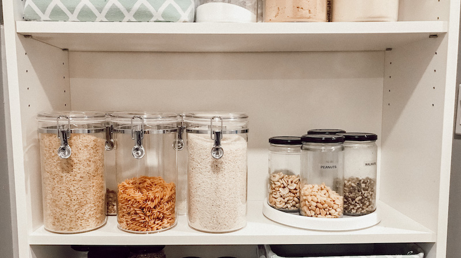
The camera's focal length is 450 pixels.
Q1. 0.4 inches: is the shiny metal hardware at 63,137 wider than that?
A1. yes

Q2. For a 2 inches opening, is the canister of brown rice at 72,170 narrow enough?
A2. no

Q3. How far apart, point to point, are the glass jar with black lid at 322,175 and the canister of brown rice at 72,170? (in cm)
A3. A string stretched from the glass jar with black lid at 322,175 to the canister of brown rice at 72,170 would measure 48.4 centimetres.

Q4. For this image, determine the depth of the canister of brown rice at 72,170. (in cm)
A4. In this image, the depth of the canister of brown rice at 72,170 is roughly 83.3 centimetres.

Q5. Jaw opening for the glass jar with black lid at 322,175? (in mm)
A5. The glass jar with black lid at 322,175 is roughly 86 millimetres across.

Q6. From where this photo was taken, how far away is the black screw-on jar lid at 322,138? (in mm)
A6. From where the picture was taken, the black screw-on jar lid at 322,138 is about 863 millimetres away.

